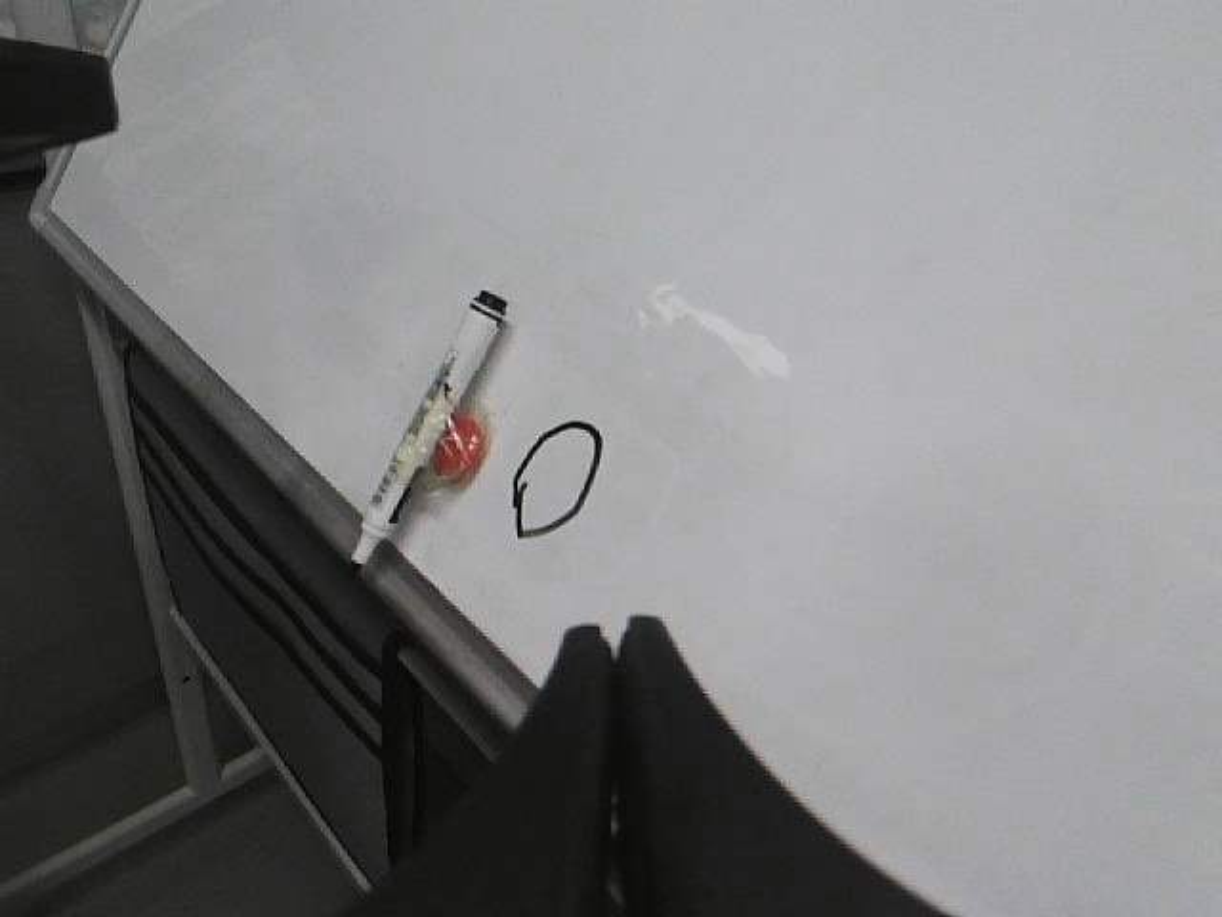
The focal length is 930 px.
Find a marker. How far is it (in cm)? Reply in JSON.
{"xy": [478, 333], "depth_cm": 38.9}
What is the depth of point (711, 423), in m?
0.343
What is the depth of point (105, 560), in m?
0.993
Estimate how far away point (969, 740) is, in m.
0.275
